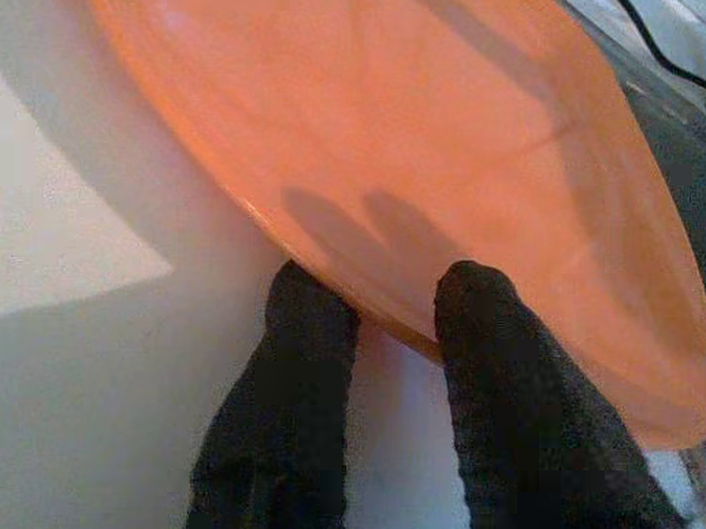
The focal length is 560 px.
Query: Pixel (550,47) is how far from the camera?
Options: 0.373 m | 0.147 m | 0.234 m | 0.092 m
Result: 0.234 m
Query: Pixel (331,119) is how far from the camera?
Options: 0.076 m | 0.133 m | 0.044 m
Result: 0.133 m
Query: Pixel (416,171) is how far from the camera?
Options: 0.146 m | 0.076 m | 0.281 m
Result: 0.146 m
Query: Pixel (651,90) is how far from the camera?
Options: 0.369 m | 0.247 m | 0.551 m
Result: 0.369 m
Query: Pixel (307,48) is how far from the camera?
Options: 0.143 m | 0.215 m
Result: 0.143 m
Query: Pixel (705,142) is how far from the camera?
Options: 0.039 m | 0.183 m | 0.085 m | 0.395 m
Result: 0.395 m
